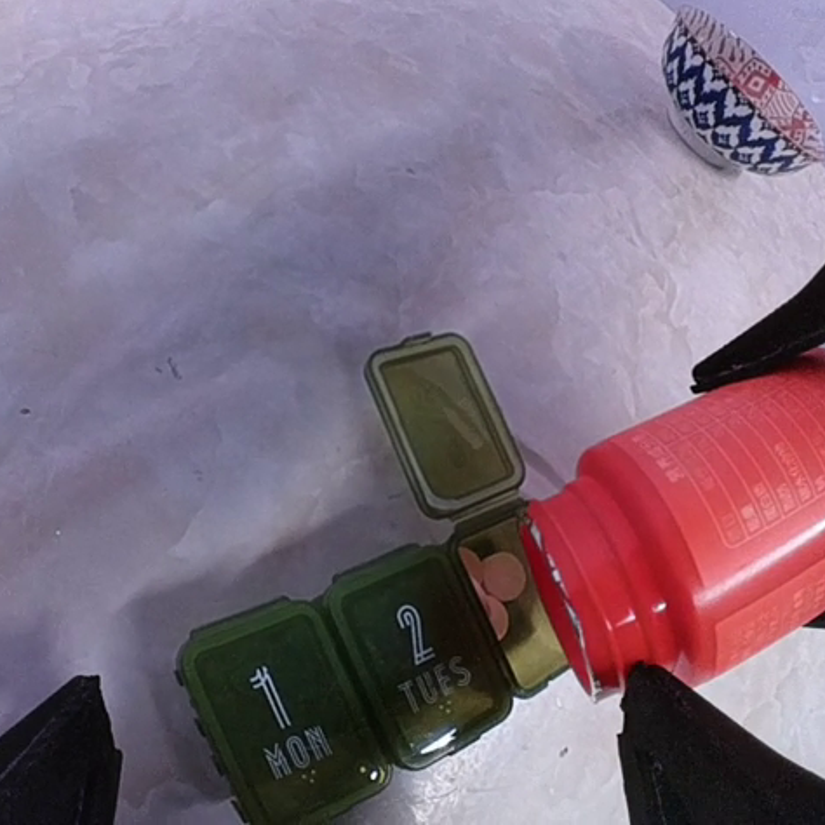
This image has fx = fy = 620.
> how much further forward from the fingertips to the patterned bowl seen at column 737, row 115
21.2 cm
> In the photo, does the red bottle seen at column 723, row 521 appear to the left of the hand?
no
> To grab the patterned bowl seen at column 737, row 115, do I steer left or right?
right
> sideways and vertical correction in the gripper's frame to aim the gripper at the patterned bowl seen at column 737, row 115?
right 18.4 cm and up 11.1 cm
